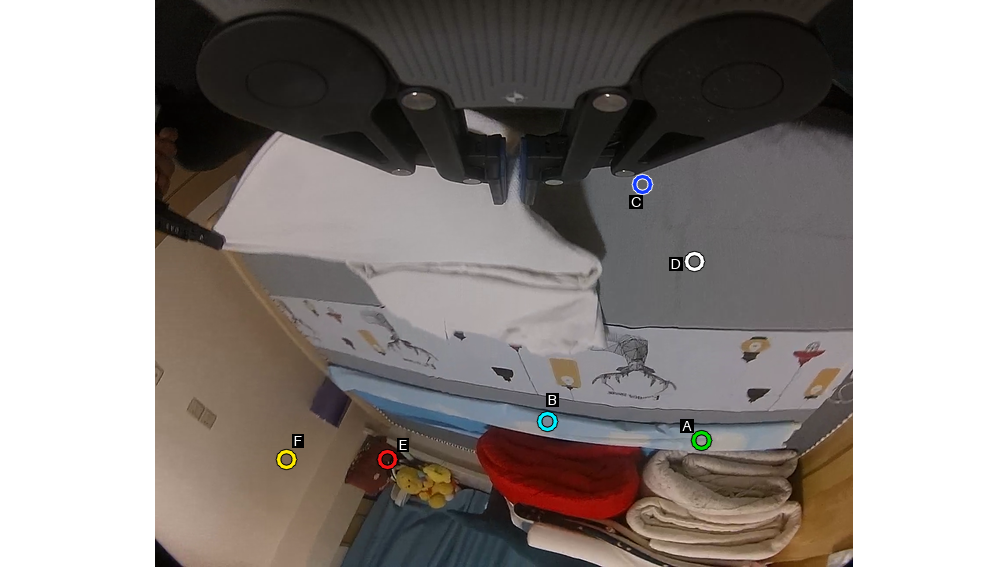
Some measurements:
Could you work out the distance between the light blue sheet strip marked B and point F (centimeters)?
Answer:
about 159.3 centimeters
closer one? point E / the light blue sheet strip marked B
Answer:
the light blue sheet strip marked B
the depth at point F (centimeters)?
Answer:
about 131.0 centimeters
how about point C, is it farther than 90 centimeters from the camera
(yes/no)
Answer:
no
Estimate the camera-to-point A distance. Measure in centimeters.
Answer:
about 73.7 centimeters
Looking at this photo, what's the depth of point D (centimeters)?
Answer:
about 40.3 centimeters
